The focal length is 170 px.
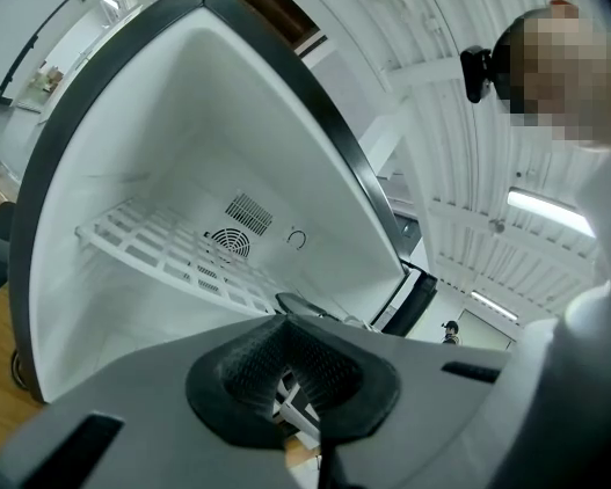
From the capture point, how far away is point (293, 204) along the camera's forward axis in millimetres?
332

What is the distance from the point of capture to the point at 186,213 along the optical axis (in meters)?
0.233

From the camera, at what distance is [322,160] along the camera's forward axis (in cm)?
11.9

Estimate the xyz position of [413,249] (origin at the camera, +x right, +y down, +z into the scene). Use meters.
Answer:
(3.627, 0.209, 5.524)

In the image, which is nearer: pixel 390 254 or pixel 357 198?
pixel 357 198

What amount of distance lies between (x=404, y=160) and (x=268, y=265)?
7.055ft

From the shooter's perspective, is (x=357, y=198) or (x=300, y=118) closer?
(x=300, y=118)

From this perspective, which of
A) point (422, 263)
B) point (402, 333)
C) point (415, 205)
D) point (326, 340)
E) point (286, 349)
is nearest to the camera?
point (326, 340)

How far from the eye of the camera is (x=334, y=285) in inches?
13.22

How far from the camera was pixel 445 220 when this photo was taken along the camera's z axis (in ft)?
8.352

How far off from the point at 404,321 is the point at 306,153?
27.5 centimetres

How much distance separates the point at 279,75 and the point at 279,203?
25.4 cm

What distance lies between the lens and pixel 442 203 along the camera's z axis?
2.271 m

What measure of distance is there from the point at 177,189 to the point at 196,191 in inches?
1.12

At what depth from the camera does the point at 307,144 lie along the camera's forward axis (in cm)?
11.0

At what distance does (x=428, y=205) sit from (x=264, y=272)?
2.837 meters

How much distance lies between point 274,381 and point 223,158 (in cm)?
28.0

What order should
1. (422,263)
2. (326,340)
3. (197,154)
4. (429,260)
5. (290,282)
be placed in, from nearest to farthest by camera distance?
(326,340) < (197,154) < (290,282) < (429,260) < (422,263)

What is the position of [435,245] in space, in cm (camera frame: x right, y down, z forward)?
(263.2, 4.3, 319.4)

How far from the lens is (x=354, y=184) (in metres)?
0.133

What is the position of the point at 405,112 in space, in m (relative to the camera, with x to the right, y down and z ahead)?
(1.008, -1.248, 1.346)

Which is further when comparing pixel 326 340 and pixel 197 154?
pixel 197 154

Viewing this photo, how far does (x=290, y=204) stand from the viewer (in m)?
0.333
